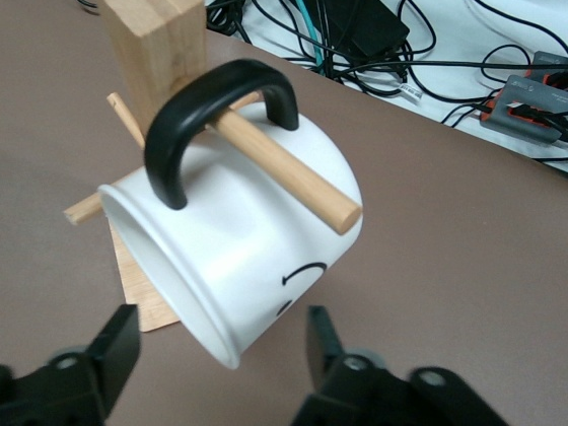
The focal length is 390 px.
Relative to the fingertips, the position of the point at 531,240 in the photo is higher.
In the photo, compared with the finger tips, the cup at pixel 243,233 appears higher.
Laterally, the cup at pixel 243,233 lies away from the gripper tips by 0.9 cm to the right.
